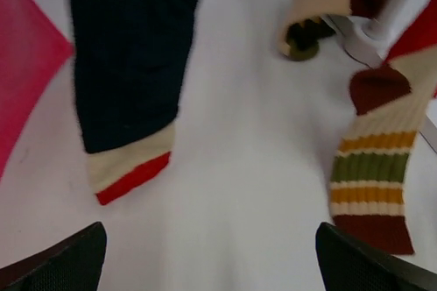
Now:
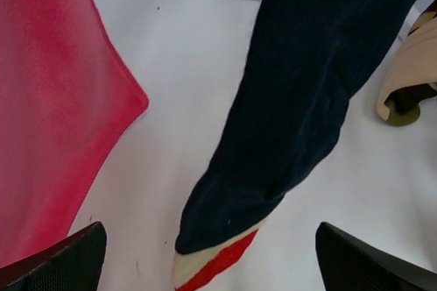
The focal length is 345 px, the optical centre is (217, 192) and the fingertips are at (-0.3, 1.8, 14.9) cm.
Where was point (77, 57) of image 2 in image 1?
out of view
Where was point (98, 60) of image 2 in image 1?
[15, 6]
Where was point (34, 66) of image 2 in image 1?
out of view
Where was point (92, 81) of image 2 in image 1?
[12, 25]
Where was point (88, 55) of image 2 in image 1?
[4, 0]
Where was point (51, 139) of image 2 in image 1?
out of view
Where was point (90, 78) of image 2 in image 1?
[10, 22]
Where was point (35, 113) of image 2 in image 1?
out of view
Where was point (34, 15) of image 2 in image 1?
out of view
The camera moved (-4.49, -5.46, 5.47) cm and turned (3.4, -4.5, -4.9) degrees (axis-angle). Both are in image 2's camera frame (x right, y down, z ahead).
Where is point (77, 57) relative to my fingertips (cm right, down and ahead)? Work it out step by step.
Match in image 1: out of view, so can't triangulate
Estimated depth ≈ 23.0 cm
Right of the camera ≈ -9.5 cm
Down from the camera ≈ -9.1 cm
Offset = (right, down, depth) - fingertips = (-9.5, -9.1, 23.0) - (-0.3, 1.8, 14.9) = (-9.2, -10.9, 8.1) cm
Would the fingertips close on that exact spot? no
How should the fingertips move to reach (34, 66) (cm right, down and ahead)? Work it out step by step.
Match in image 1: out of view, so can't triangulate
Estimated depth ≈ 20.5 cm
Right of the camera ≈ -11.0 cm
Down from the camera ≈ -7.6 cm
Offset = (right, down, depth) - fingertips = (-11.0, -7.6, 20.5) - (-0.3, 1.8, 14.9) = (-10.7, -9.4, 5.6) cm
Would the fingertips close on that exact spot? no
